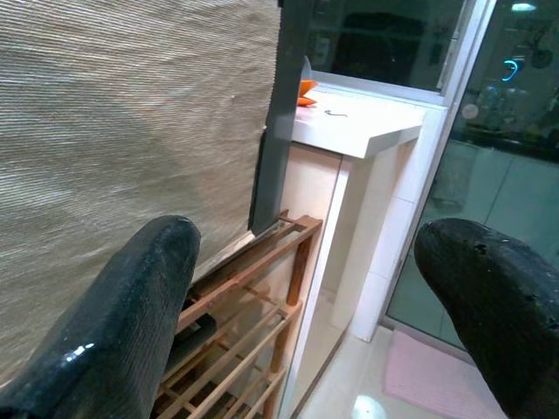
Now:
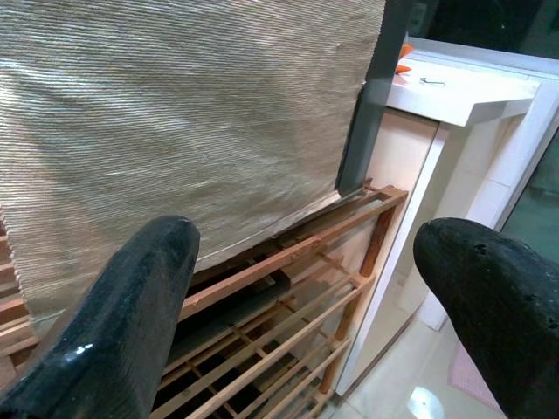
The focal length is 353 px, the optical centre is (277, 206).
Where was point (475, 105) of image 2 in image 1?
[370, 139]
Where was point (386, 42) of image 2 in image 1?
[282, 88]
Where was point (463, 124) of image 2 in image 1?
[362, 156]
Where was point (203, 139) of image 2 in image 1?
[91, 206]
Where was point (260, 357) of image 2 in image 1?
[189, 411]
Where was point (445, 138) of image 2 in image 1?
[349, 168]
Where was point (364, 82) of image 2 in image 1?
[265, 127]
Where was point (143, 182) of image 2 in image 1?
[18, 263]
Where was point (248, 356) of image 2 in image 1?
[176, 412]
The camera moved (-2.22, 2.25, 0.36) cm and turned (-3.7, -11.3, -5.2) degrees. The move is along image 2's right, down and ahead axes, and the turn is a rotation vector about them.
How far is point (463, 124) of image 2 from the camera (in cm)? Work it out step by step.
Match in image 1: (362, 156)
Lens distortion: small
Without the rotation = (362, 156) rotated by (3.7, 11.3, 5.2) degrees = (448, 140)
Disparity in y = 140 - 124 = 16 px
Pixels from centre = 140 - 206 = -66 px
Depth = (focal length * move down - pixels from centre * move ahead) / disparity = (353 * 2.25 - (-66) * 0.36) / 16 = (794.25 - (-23.76)) / 16 = 818.01 / 16 = 51.1 cm
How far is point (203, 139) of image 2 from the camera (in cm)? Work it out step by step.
Match in image 1: (91, 206)
Lens distortion: small
Without the rotation = (91, 206) rotated by (3.7, 11.3, 5.2) degrees = (174, 171)
Disparity in y = 171 - 139 = 32 px
Pixels from centre = 171 - 206 = -35 px
Depth = (focal length * move down - pixels from centre * move ahead) / disparity = (353 * 2.25 - (-35) * 0.36) / 32 = (794.25 - (-12.6)) / 32 = 806.85 / 32 = 25.2 cm
